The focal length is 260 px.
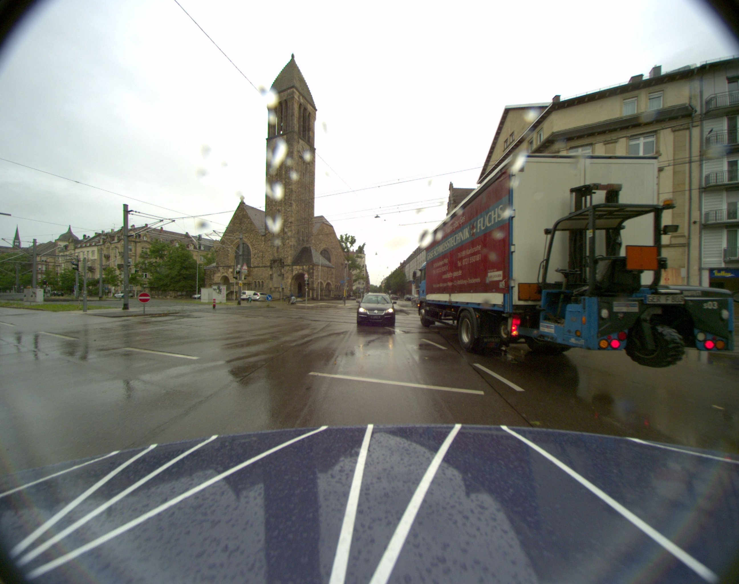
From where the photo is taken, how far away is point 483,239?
5.50 m

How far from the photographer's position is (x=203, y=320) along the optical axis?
13.9 meters

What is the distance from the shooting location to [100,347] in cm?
766

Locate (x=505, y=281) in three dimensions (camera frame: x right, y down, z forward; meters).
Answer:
(2.35, -0.23, 4.54)

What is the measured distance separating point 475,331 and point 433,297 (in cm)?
355

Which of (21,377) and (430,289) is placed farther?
(430,289)

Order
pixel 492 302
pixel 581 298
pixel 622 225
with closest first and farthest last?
1. pixel 622 225
2. pixel 581 298
3. pixel 492 302

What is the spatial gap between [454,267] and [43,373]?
31.5 ft

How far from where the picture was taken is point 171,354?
685 centimetres

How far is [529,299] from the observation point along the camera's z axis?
4.33 meters

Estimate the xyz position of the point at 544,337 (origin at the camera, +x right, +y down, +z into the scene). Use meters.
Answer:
(2.71, 0.67, 4.04)

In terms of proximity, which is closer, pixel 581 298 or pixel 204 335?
pixel 581 298

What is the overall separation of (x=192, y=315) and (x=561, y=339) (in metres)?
19.1

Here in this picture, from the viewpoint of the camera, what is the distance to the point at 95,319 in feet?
44.9

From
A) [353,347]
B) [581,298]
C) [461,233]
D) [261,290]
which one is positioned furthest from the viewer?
[261,290]

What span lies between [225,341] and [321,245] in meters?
54.5

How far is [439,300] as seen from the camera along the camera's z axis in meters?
8.66

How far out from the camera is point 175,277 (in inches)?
2125

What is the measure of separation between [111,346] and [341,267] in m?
61.8

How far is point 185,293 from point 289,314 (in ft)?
172

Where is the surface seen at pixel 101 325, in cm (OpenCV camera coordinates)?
(-1241, 141, 1196)

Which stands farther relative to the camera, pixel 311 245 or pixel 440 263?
pixel 311 245

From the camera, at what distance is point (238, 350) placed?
23.9ft
